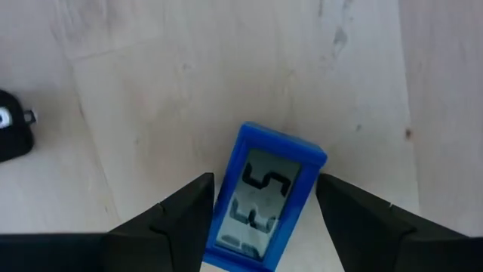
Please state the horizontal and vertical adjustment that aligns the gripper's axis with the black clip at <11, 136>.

left by 106 millimeters, up by 22 millimeters

